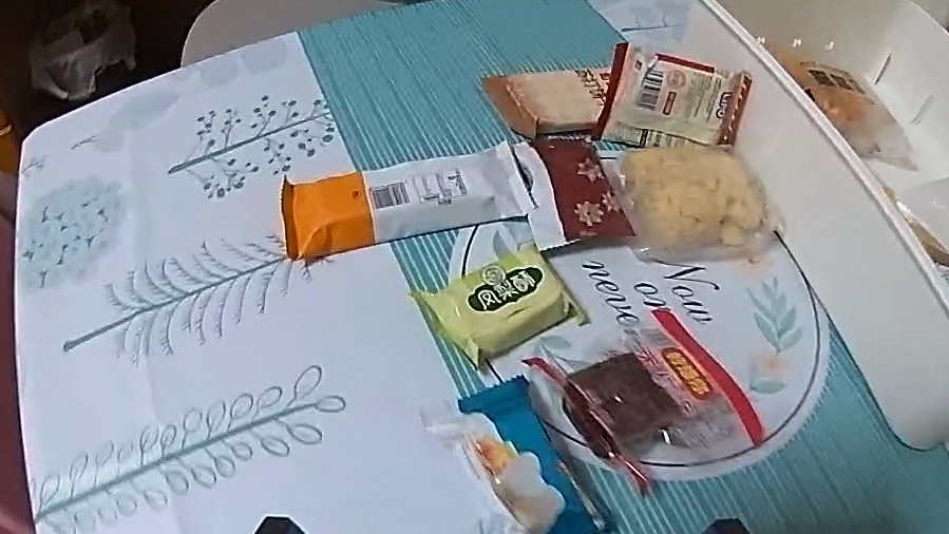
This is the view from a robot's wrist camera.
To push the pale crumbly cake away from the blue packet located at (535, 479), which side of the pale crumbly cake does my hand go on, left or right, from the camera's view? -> left
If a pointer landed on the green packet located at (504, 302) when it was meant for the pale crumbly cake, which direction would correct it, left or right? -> right
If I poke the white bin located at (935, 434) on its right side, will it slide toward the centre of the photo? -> yes
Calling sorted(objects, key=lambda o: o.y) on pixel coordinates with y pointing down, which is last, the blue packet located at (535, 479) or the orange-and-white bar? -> the blue packet
